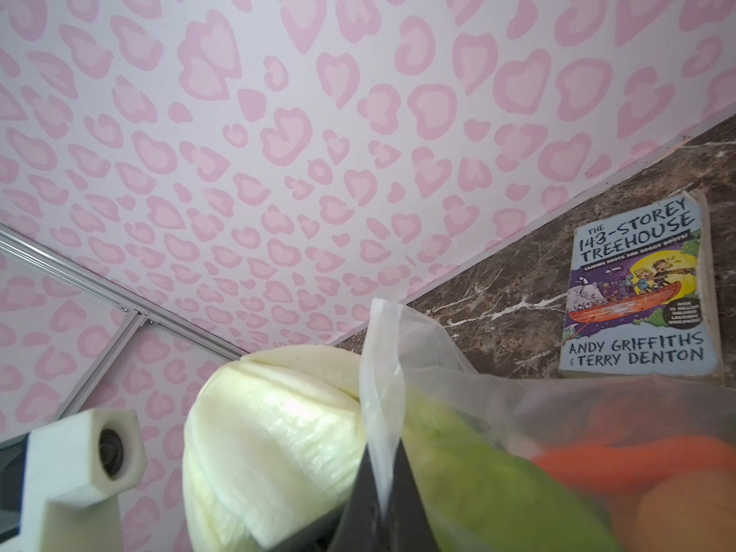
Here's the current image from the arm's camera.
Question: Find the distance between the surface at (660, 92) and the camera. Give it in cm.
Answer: Approx. 38.8 centimeters

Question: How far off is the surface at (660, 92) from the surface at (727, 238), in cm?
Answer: Approx. 20.8 centimeters

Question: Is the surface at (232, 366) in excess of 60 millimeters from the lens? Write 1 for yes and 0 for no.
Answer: 1

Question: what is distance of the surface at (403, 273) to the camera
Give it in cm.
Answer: Approx. 65.4 centimeters

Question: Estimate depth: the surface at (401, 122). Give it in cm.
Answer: Approx. 46.0 centimeters

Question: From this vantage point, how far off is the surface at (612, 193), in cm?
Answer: Approx. 42.8 centimeters

